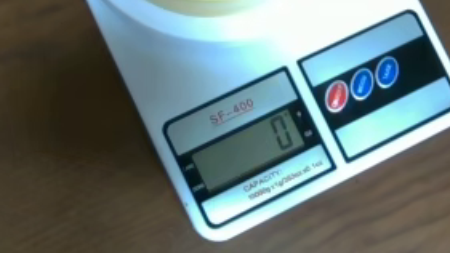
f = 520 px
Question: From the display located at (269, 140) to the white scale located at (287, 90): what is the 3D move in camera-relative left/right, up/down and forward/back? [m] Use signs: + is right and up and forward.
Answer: (0.009, 0.024, 0.004)

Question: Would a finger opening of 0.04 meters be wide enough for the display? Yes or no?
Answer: Yes.

